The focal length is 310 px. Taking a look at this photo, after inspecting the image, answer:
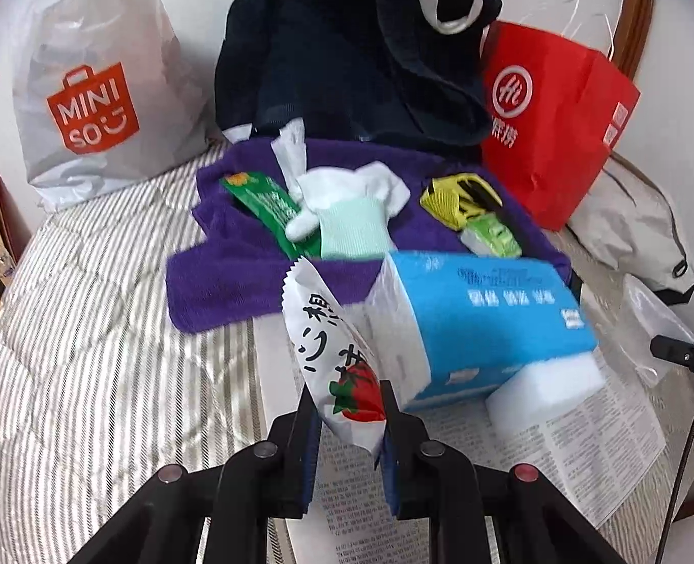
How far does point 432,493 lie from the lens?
62 mm

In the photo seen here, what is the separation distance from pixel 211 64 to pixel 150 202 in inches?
8.82

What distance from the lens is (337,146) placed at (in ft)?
1.114

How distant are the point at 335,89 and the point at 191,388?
15.30 inches

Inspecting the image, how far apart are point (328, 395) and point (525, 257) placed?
0.899 ft

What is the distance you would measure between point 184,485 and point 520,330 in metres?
0.179

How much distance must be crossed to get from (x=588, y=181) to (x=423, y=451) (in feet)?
1.474

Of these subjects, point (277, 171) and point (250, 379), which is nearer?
point (250, 379)

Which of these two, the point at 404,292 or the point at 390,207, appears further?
the point at 390,207

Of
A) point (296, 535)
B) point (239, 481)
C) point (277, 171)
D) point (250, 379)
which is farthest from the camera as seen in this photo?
point (277, 171)

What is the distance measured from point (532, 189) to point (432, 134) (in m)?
0.153

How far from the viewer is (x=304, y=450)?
7.6cm

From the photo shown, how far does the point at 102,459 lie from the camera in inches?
4.63

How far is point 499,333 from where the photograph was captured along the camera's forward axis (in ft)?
0.519

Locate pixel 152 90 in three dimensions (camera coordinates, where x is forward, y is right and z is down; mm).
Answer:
(222, -190, -195)

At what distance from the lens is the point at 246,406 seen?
0.165m

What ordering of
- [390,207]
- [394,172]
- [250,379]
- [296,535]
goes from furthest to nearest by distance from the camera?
1. [394,172]
2. [390,207]
3. [250,379]
4. [296,535]

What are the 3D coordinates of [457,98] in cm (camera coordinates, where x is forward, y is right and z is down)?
(33.9, 14.3, -24.2)

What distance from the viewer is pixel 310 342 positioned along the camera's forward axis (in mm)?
104

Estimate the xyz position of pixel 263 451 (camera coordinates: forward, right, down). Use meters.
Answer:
(0.073, -0.023, 0.045)

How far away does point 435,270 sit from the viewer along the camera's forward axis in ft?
0.592

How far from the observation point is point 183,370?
6.74 inches
